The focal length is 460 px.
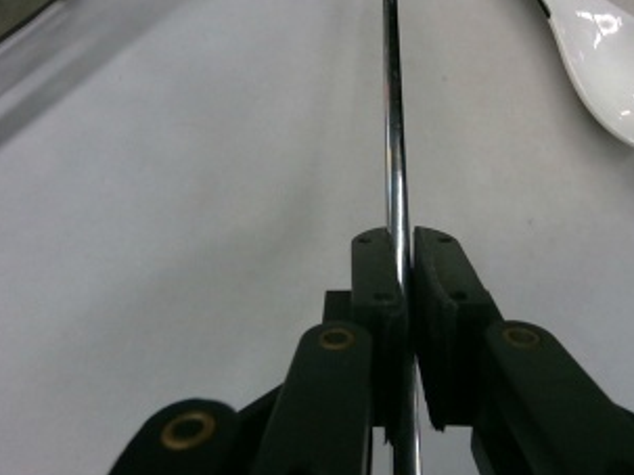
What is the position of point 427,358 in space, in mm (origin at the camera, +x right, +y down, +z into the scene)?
(20, 22, 81)

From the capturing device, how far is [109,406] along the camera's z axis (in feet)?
0.474

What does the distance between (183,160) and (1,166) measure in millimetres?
56

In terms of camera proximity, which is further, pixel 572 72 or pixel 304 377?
pixel 572 72

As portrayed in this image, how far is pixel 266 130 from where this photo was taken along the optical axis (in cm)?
15.2

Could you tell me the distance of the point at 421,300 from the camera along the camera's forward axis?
87 millimetres

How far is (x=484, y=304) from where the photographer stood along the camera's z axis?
0.242 feet

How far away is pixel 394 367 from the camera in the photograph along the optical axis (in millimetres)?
77

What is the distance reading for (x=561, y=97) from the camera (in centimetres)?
15.0

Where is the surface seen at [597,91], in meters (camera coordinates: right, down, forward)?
(0.098, -0.051, 0.148)

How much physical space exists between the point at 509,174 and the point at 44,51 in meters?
0.158

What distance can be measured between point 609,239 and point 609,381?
0.047m

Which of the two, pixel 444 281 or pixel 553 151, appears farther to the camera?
pixel 553 151

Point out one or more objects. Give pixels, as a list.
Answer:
- chopstick (396, 141)

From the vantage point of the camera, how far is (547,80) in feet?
0.495

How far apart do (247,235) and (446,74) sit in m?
0.087

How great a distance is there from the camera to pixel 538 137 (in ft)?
0.489
